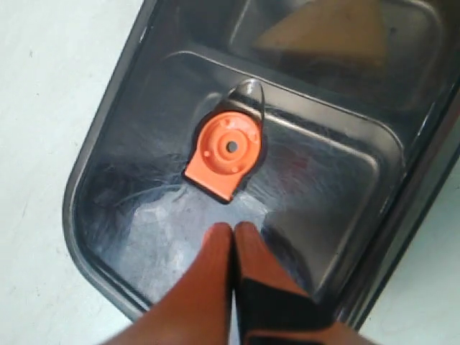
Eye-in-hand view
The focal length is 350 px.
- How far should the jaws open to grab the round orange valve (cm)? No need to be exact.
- 3cm
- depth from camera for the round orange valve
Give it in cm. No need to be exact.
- 16cm
